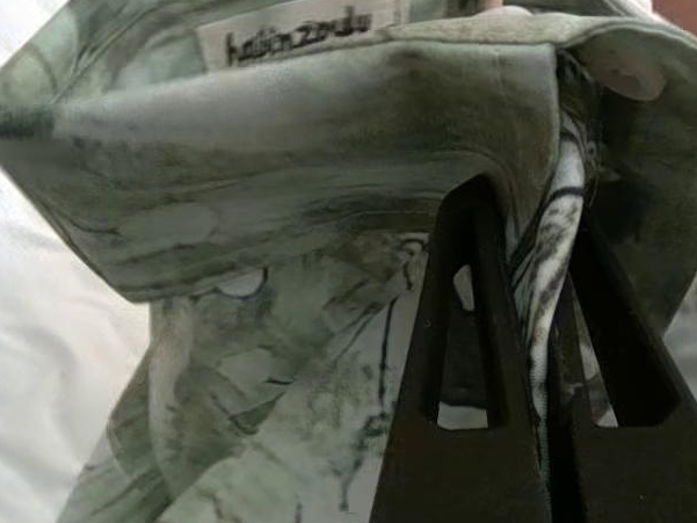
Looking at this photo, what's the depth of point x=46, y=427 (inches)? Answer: 19.9 inches
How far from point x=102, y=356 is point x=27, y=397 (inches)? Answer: 2.4 inches
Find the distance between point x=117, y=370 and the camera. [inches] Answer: 22.1 inches
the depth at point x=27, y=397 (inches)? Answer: 20.3 inches
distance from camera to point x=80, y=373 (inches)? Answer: 21.6 inches
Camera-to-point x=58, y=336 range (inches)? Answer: 22.2 inches
